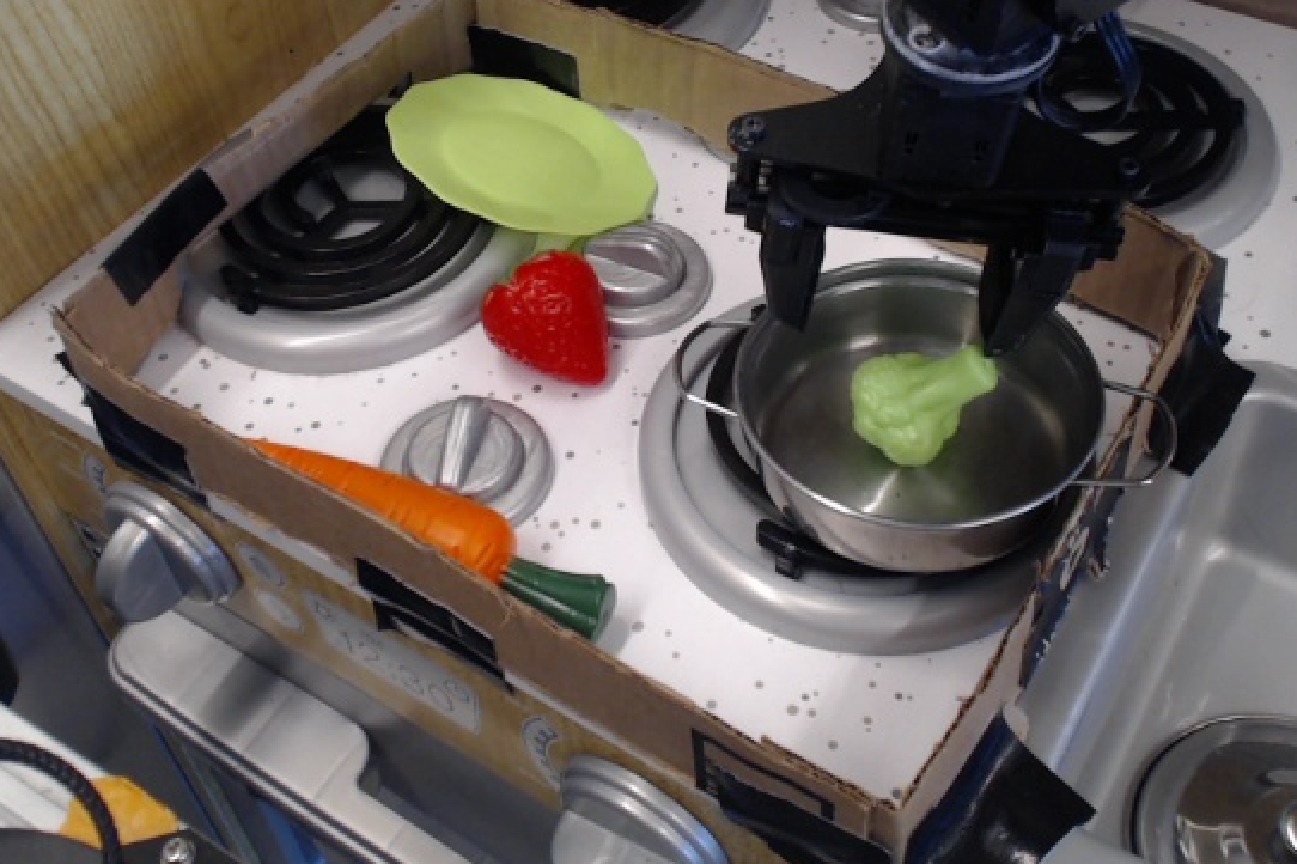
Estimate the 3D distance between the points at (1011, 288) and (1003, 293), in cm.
1.0
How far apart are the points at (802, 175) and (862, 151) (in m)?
0.017
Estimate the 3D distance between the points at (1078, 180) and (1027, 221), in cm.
2.0
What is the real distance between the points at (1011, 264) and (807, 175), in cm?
6.0
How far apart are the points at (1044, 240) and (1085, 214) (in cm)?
1.2
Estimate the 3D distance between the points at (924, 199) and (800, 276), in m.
0.045
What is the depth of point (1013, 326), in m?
0.390
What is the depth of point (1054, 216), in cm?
36.4
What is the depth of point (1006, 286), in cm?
38.4
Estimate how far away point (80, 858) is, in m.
0.269
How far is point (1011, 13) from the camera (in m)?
0.302
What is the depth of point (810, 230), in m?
0.369
